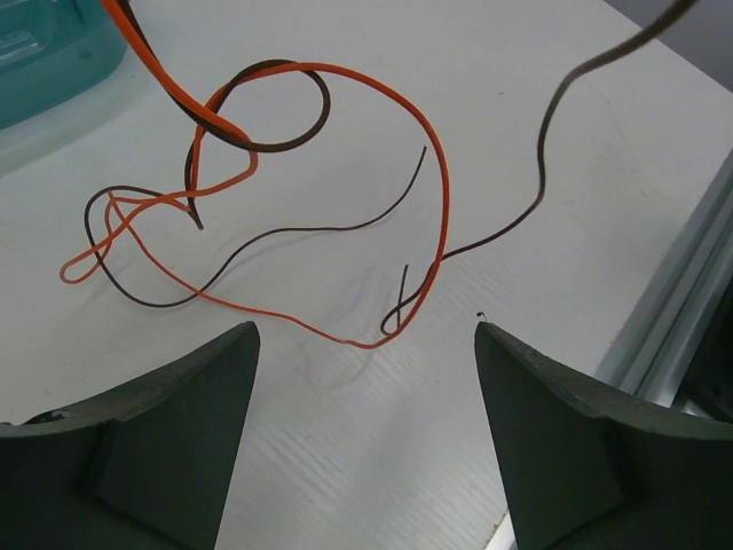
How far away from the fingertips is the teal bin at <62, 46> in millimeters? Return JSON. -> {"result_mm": 218}
